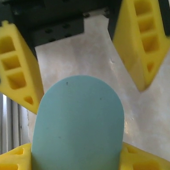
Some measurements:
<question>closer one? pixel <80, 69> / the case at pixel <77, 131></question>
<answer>The case at pixel <77, 131></answer>
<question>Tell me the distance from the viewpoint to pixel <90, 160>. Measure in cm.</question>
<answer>Roughly 7.4 cm</answer>
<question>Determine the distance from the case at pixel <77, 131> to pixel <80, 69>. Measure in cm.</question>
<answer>Roughly 25.3 cm</answer>
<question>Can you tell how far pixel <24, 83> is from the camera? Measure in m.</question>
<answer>Roughly 0.115 m</answer>
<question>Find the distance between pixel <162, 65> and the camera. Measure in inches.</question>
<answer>Roughly 11.4 in</answer>
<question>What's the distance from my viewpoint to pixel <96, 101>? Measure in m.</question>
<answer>Roughly 0.077 m</answer>
